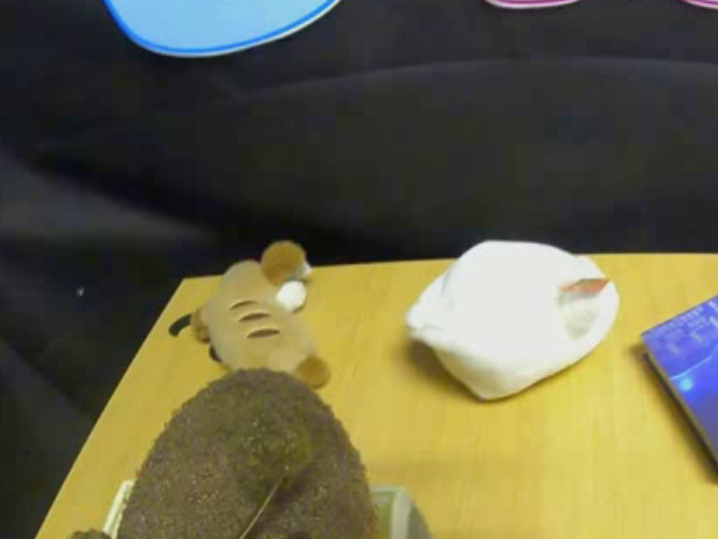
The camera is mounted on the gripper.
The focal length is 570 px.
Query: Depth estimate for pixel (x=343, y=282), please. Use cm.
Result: 72.6cm
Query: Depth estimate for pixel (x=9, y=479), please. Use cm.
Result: 78.2cm
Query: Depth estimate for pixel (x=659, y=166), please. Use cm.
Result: 62.3cm
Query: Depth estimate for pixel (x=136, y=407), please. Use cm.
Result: 62.1cm
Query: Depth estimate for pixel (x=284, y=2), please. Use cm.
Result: 58.1cm
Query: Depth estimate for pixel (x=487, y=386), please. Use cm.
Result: 48.3cm
